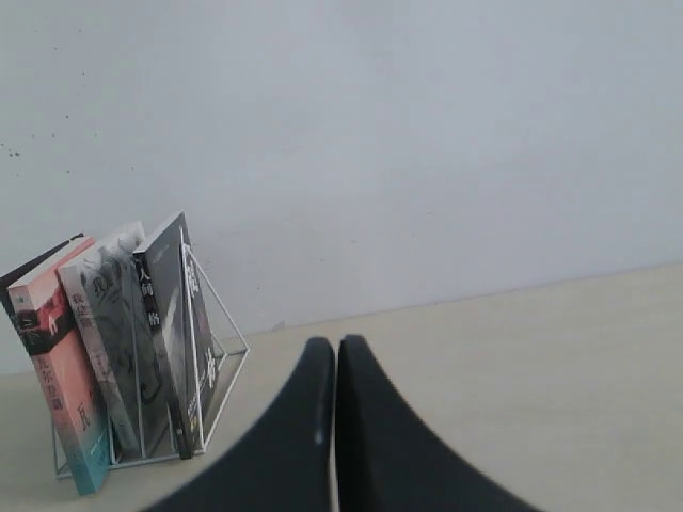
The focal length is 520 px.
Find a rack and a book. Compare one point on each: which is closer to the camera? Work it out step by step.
Rack: at (228, 362), depth ≈ 68.0 cm
Book: at (98, 280), depth ≈ 50.4 cm
Compare the depths: 50.4 < 68.0
Answer: book
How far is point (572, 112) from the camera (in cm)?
60.4
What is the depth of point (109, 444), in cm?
52.3
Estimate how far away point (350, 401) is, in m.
0.09
